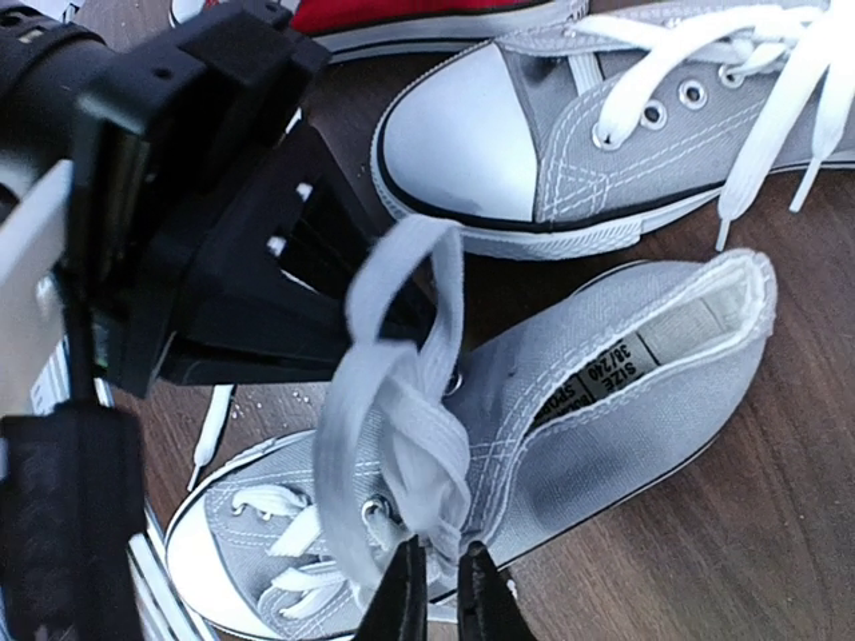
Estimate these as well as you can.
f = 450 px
Operator: In a mirrored, selfie-style preview of this shot, which way from the red shoe at [354, 27] is the grey sneaker at [565, 139]: left or right?
1) right
2) left
Robot: 2
Operator: Would the grey sneaker at [565, 139] mostly fit inside a crop of the image's right half?
1) no
2) yes
Robot: 2
